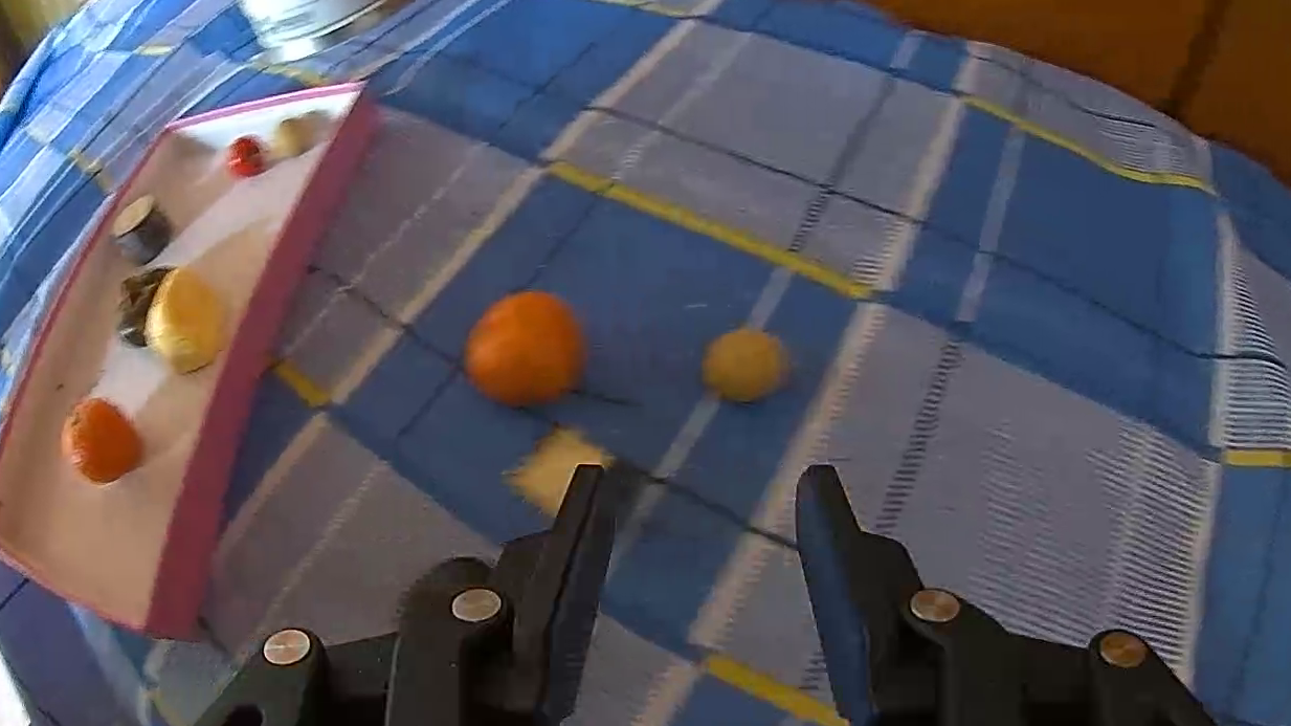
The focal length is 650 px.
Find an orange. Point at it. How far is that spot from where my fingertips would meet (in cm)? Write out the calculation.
Where the fingertips would meet: pixel (709, 488), depth ≈ 12.9 cm
Orange: pixel (528, 342), depth ≈ 21.4 cm
Ahead = object depth - fingertip depth = 21.4 - 12.9 = 8.5 cm
Right of the fingertips ≈ -6.1 cm
Down from the fingertips ≈ -2.6 cm
Straight-line distance = √(ahead² + right² + down²) = √(8.5² + (-6.1)² + (-2.6)²) = 10.8 cm
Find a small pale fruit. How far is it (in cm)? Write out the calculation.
Location: (743, 361)
Edges: (703, 365), (788, 365)
Apparent span = 788 - 703 = 85 px
Actual span ≈ 3.0 cm
Distance from the camera = focal length · actual span / apparent span = 650 · 3.0 / 85 = 22.9 cm
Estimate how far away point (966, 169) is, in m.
0.300
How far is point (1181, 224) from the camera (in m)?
0.269
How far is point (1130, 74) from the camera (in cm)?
34.0
